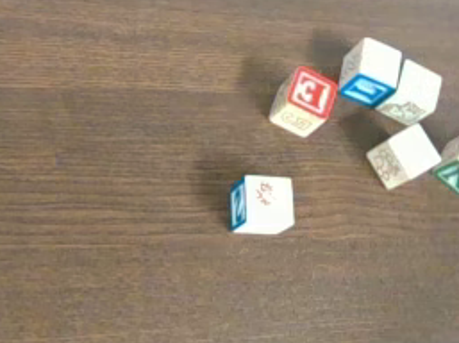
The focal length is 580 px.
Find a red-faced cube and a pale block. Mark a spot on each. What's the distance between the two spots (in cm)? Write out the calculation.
Red-faced cube: pixel (306, 93), depth ≈ 38.2 cm
Pale block: pixel (413, 100), depth ≈ 40.4 cm
Gap across the image ≈ 8.0 cm
Depth gap = 40.4 - 38.2 = 2.2 cm
Straight-line distance = √(gap across the image² + depth gap²) = √(8.0² + 2.2²) = 8.3 cm
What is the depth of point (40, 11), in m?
0.387
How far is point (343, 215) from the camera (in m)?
0.403
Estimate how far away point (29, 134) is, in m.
0.364
